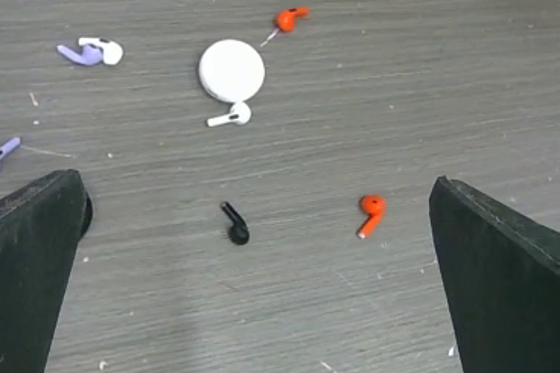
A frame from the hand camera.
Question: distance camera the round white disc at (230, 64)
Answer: 446mm

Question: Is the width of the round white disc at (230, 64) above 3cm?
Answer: yes

